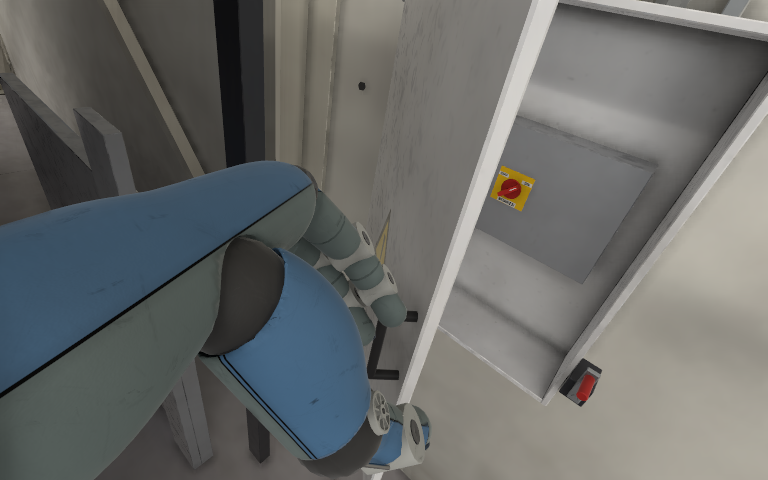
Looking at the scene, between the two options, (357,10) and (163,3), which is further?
(163,3)

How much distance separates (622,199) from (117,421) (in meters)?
0.91

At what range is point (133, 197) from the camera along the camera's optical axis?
98 mm

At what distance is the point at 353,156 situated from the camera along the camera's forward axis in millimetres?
1395

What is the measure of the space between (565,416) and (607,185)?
0.80 metres

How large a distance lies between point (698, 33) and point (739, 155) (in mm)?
246

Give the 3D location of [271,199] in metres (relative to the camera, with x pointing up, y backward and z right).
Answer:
(0.016, -0.143, -0.044)

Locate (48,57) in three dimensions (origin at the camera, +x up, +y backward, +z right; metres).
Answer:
(1.824, -3.676, -3.354)

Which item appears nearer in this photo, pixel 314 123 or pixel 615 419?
pixel 615 419

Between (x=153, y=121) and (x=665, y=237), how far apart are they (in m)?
2.91

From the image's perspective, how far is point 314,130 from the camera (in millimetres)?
1456

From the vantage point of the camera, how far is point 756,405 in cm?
83.8

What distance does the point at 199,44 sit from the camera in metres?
1.81

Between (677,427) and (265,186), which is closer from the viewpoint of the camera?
(265,186)

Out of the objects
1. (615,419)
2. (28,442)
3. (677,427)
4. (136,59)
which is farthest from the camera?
(136,59)

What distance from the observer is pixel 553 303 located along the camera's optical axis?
1.06 meters

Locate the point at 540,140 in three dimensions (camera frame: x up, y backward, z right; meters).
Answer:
(0.229, -0.846, 0.360)

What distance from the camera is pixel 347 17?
3.913ft

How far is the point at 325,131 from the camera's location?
4.650ft

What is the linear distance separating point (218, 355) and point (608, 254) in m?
1.00

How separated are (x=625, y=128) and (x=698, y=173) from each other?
0.550 feet

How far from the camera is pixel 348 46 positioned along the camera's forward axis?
1.23m

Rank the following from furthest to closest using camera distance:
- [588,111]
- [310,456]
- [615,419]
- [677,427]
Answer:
[615,419] > [677,427] > [588,111] > [310,456]
